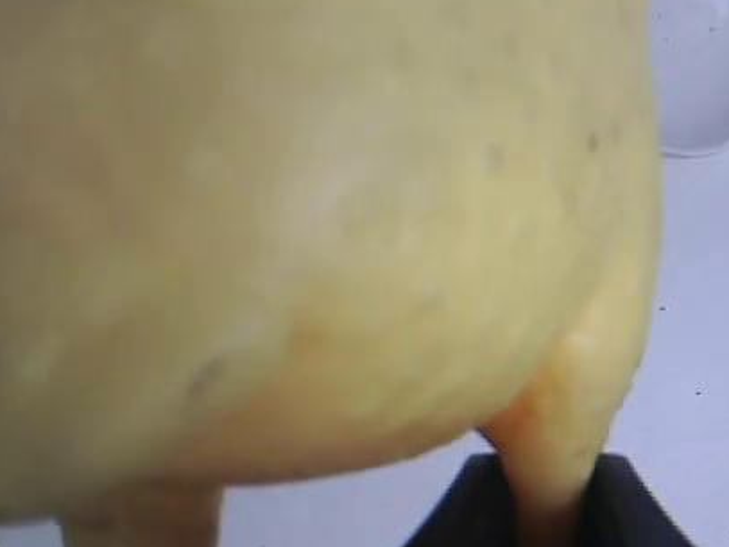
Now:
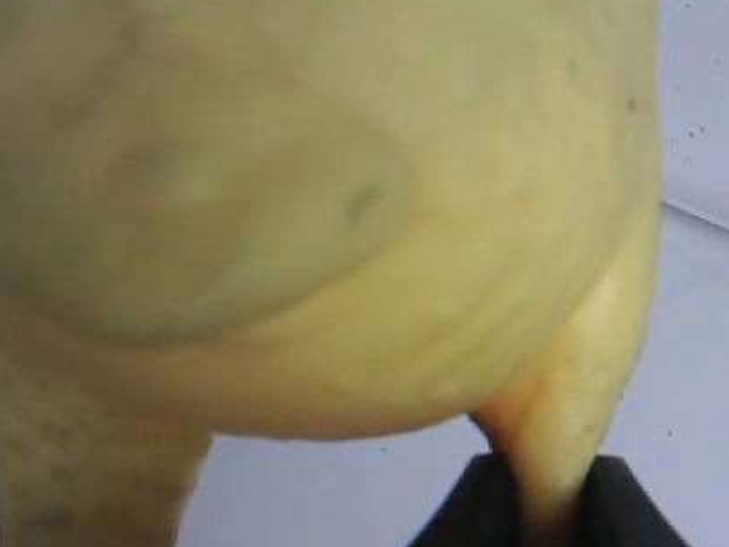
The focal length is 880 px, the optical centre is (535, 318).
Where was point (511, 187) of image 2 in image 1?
moved
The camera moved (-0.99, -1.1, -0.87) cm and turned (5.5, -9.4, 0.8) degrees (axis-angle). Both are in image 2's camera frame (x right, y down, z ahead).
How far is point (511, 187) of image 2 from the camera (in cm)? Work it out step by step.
Same point in image 1: it moved, so can't triangulate
Depth ≈ 7.9 cm
